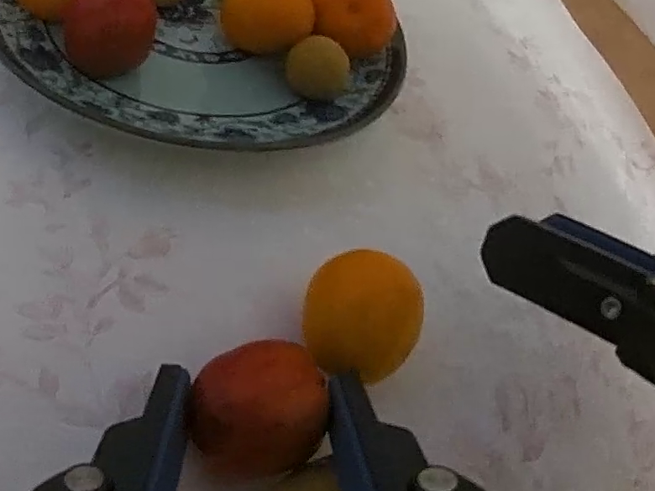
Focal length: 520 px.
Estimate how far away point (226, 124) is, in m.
0.165
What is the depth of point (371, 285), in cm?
12.7
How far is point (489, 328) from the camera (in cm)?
17.0
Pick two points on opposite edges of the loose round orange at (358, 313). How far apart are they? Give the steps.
True span ~ 3.3 cm
Edge pixels: (304, 298), (421, 331)
Span in the image = sqrt((421 - 304)**2 + (331 - 298)**2) = 122 px
